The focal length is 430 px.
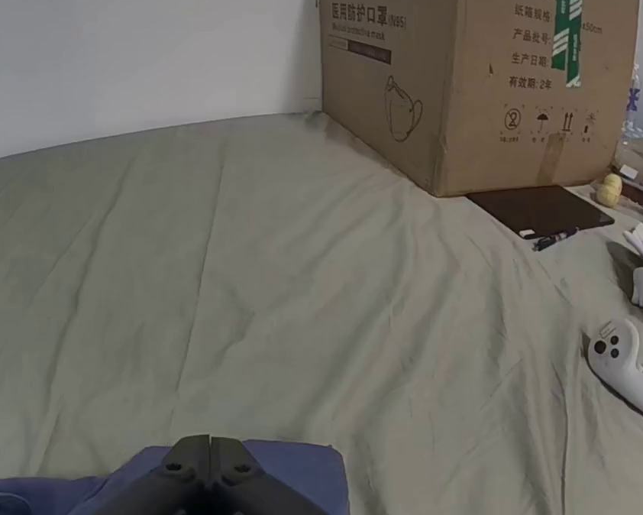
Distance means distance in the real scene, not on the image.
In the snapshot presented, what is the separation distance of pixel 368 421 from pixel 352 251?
10.70 inches

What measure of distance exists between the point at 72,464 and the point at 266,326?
23.9 centimetres

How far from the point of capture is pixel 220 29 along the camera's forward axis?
40.14 inches

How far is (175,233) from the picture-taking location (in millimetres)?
604

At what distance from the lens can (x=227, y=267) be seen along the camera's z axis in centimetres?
53.8

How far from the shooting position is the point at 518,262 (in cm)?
59.5

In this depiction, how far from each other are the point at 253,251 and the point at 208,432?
0.927 feet

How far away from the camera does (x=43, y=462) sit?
0.930 feet

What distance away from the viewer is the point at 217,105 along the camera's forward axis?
3.683ft

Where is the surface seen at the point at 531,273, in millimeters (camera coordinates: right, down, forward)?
(294, 22, 572)

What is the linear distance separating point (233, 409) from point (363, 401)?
0.386ft

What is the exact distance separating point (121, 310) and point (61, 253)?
183mm

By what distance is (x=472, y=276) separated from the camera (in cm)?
55.8

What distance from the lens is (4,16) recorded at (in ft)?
2.52

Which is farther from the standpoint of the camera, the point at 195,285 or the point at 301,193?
the point at 301,193

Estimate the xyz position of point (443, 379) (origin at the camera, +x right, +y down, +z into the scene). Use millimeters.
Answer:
(123, 116, 411)

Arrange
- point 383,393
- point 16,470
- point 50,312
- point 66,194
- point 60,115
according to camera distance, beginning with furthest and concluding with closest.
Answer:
point 60,115 > point 66,194 > point 50,312 > point 383,393 > point 16,470

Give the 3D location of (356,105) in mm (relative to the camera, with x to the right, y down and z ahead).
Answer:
(95, -363, 1017)

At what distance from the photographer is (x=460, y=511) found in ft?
0.98

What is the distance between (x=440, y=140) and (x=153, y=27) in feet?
2.50

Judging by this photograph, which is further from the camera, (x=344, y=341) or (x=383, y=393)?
(x=344, y=341)

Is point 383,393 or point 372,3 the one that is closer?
point 383,393

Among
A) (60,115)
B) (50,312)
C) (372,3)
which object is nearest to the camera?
(50,312)
